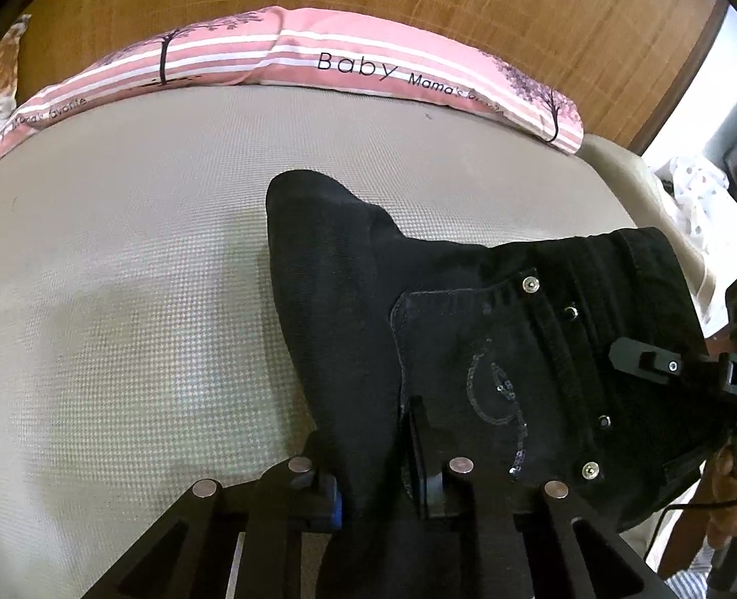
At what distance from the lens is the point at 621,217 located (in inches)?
16.64

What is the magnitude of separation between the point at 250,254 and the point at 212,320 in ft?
0.160

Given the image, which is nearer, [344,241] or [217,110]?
[344,241]

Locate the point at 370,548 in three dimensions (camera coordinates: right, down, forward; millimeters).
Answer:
(0, 80, 79)

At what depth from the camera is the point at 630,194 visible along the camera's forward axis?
1.656 feet

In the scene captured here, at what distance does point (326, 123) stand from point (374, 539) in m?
0.333

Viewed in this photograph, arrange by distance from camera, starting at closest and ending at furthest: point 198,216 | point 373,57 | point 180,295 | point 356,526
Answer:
point 356,526 < point 180,295 < point 198,216 < point 373,57

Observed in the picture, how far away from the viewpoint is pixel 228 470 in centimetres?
11.9

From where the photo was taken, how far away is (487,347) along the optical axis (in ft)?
0.489

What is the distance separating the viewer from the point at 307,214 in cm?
13.3

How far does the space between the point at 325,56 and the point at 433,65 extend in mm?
137

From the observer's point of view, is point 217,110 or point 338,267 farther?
point 217,110

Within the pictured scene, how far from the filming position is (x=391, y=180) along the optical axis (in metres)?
0.254

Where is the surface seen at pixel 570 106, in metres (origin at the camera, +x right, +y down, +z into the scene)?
(0.376, -0.377, 0.423)

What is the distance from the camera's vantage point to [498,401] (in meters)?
0.136

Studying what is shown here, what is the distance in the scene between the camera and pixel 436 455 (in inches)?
3.33

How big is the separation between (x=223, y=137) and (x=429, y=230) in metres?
0.202

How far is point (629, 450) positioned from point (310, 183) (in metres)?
0.222

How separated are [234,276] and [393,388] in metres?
0.115

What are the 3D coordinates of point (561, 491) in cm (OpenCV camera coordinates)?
(5.0, 4.9, 5.9)

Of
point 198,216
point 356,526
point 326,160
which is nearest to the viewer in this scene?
point 356,526

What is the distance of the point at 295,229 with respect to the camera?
0.424ft

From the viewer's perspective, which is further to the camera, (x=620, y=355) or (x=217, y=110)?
(x=217, y=110)
